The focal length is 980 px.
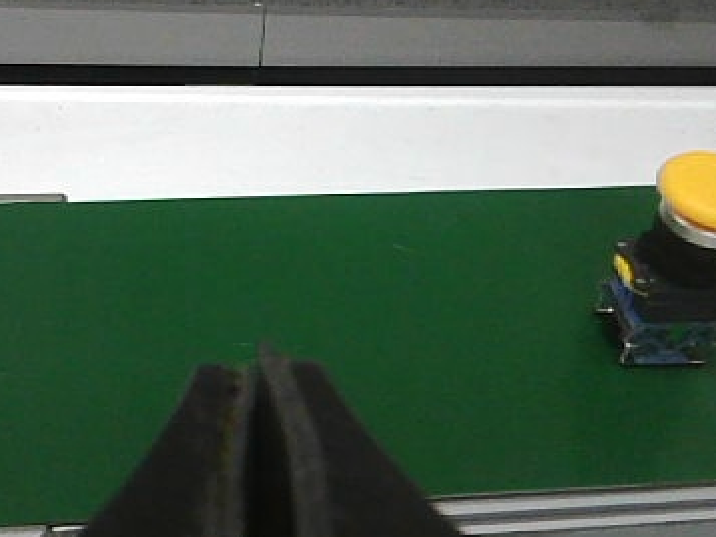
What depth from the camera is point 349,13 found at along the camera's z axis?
57.3 centimetres

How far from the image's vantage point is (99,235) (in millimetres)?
392

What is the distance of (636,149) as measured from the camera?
23.49 inches

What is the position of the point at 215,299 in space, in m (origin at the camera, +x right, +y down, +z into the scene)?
(-0.055, 0.012, 0.376)

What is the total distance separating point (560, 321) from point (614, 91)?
0.964 feet

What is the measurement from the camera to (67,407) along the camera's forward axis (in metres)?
0.330

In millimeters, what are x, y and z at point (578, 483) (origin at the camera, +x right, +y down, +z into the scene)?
(71, 70, 338)

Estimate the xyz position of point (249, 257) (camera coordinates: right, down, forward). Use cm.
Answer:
(-4.4, -0.4, 39.4)

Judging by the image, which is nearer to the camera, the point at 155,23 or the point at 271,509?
the point at 271,509

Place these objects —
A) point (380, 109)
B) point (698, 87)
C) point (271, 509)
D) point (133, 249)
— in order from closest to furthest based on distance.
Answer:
point (271, 509) → point (133, 249) → point (380, 109) → point (698, 87)

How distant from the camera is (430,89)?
616mm

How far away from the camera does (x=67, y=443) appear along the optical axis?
0.320 metres

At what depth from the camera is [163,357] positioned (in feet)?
1.154

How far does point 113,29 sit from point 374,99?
16.3 cm

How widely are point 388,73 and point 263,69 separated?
0.257 feet

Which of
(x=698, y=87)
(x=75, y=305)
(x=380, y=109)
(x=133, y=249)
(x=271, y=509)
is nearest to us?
(x=271, y=509)

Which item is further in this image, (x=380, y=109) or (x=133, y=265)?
(x=380, y=109)

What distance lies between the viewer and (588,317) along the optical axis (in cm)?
39.4

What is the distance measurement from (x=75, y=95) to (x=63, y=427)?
30.0 centimetres

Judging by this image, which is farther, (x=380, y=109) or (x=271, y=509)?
(x=380, y=109)

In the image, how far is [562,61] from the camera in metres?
0.636

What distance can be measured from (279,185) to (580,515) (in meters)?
0.258

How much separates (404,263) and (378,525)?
323 mm
